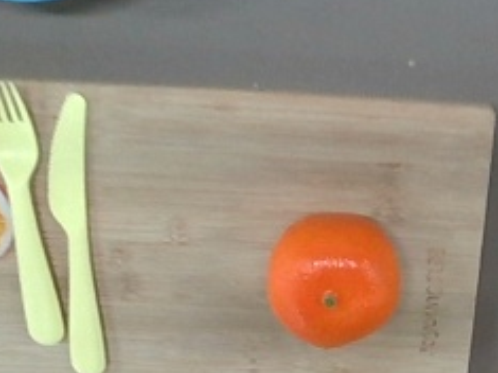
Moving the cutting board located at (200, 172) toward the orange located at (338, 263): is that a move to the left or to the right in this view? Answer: right
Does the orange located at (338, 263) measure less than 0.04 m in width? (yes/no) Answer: no
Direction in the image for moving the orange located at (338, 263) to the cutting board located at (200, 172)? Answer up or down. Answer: up
